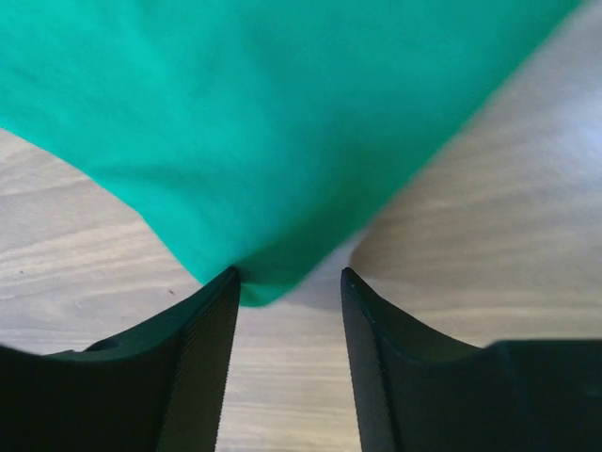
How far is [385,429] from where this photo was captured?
0.250 ft

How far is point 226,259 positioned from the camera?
0.548ft

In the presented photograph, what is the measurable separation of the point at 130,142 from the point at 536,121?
0.15 metres

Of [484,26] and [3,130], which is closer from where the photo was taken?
[484,26]

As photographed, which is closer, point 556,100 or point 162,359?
point 162,359

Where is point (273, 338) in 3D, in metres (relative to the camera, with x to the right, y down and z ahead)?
(-0.016, 0.056, 0.191)

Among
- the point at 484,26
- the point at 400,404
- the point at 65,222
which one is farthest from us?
the point at 65,222

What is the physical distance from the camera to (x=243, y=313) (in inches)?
7.47

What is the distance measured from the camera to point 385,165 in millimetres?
125

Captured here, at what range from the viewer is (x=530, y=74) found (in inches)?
3.90

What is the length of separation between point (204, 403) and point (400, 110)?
0.10 meters

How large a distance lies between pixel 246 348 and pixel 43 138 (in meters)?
0.14

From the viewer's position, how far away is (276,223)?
0.15 m

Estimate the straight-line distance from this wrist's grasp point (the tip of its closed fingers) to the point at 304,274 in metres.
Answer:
0.01

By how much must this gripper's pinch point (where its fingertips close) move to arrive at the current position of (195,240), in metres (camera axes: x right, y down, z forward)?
(-0.044, -0.012, 0.019)

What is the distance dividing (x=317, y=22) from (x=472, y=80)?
0.156ft

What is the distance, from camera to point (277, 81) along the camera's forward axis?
120 mm

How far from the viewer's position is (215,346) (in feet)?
0.37

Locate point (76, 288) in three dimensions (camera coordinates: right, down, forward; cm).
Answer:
(-14.6, 3.7, 23.4)

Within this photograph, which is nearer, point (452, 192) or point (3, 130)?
point (452, 192)

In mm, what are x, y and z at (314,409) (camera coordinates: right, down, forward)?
(6, 102, 211)

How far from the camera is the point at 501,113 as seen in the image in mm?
106

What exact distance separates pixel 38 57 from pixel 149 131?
0.05m

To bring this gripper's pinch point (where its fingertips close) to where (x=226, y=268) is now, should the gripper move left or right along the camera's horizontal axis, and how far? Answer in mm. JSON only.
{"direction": "left", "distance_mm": 26}

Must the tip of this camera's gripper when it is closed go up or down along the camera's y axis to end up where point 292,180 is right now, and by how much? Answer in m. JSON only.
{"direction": "up", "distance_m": 0.035}

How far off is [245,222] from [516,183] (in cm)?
10.0

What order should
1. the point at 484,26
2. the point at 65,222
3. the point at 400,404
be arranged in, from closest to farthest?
the point at 400,404 < the point at 484,26 < the point at 65,222
